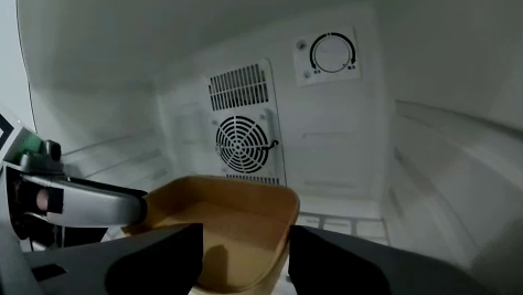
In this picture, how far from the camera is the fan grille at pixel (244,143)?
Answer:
approximately 211 millimetres
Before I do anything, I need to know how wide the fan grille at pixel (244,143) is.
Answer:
approximately 80 millimetres
